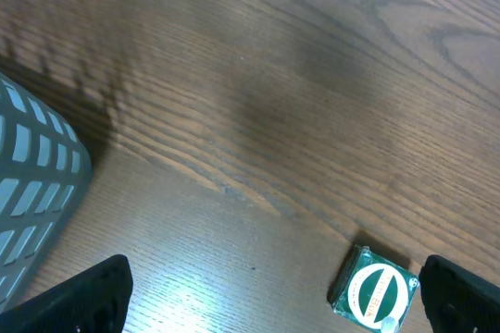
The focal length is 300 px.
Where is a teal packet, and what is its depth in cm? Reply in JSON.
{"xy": [370, 294], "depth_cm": 26.7}
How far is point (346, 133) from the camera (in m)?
0.31
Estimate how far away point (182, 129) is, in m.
0.30
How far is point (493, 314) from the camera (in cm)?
6.4
